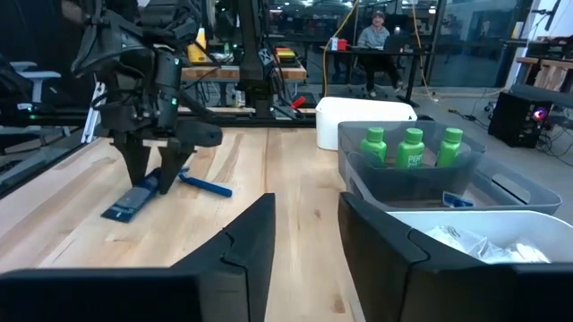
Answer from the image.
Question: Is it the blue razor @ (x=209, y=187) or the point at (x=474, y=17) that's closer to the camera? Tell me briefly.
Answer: The blue razor @ (x=209, y=187), by the look of it.

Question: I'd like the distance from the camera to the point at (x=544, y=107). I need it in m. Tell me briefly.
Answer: About 2.82 m from the camera.

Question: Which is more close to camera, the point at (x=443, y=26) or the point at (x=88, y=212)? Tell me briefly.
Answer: The point at (x=88, y=212), by the look of it.

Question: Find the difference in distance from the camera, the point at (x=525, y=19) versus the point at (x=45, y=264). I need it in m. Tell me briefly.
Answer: The gap is 3.42 m.

